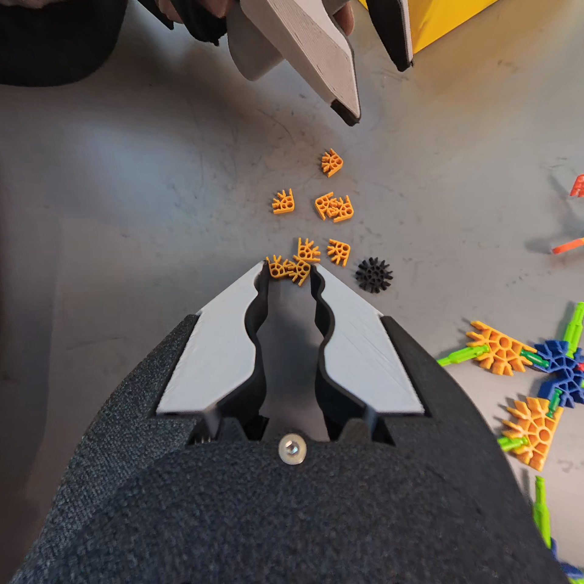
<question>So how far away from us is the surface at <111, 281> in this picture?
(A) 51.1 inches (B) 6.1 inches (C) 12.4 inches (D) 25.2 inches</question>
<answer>B</answer>
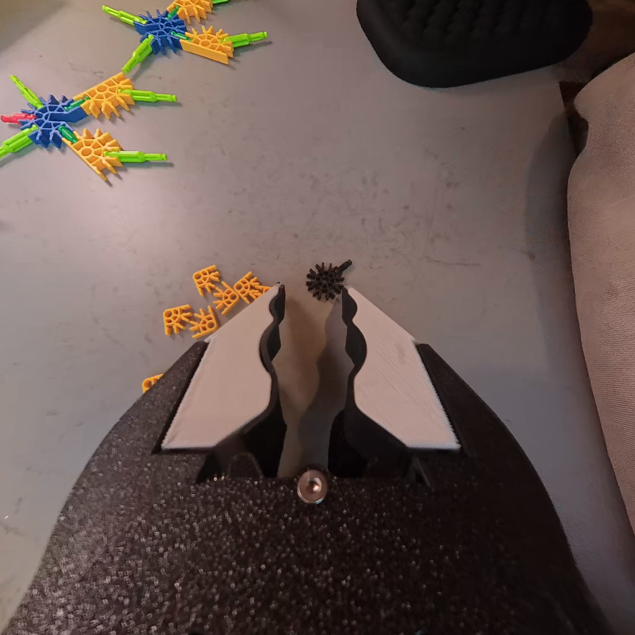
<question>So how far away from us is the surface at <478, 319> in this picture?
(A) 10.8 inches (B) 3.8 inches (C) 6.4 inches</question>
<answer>C</answer>
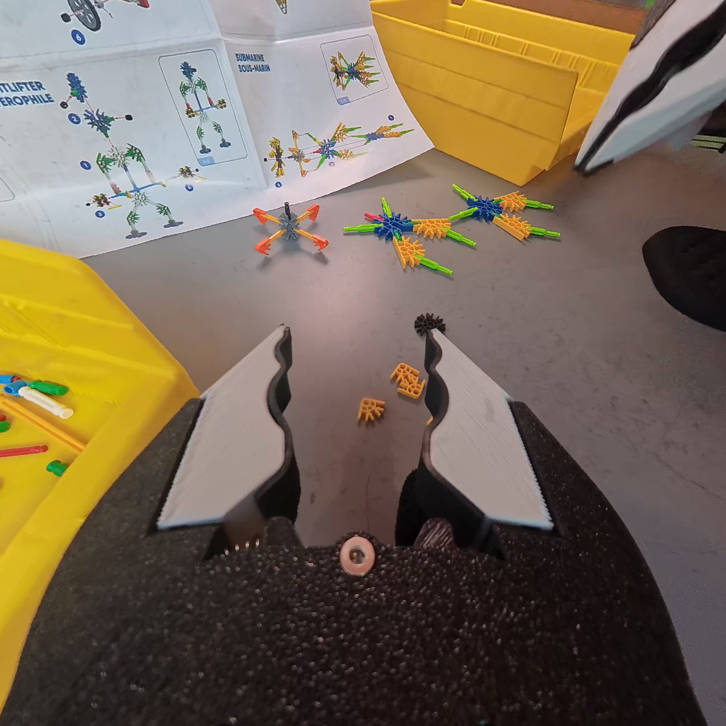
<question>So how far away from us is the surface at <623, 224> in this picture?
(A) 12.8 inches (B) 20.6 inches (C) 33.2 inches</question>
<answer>A</answer>
